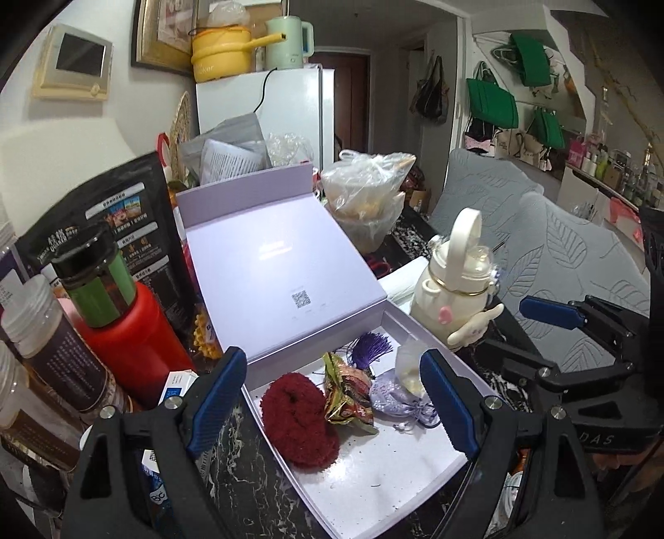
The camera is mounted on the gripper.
the lilac fabric sachet @ (394,400) camera range:
251 millimetres
proximity winner the purple tassel @ (369,346) vs the crinkled foil snack packet @ (346,397):
the crinkled foil snack packet
the lilac fabric sachet @ (394,400)–the purple tassel @ (369,346) distance:
98 millimetres
the fuzzy dark-red scrunchie @ (296,416) depth from viewpoint:
225 millimetres
the surface at (140,145) distance to camera:
457 millimetres
